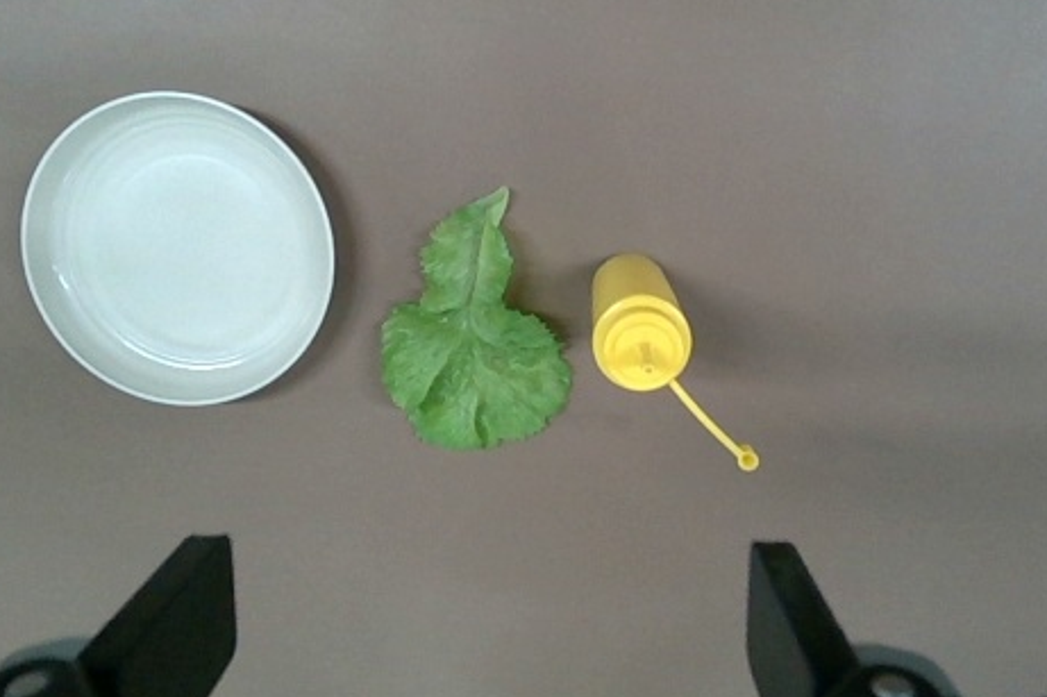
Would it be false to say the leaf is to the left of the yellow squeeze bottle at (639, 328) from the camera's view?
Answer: No
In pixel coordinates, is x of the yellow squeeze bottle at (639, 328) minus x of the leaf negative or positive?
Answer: Positive
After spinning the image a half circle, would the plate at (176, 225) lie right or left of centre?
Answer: Right
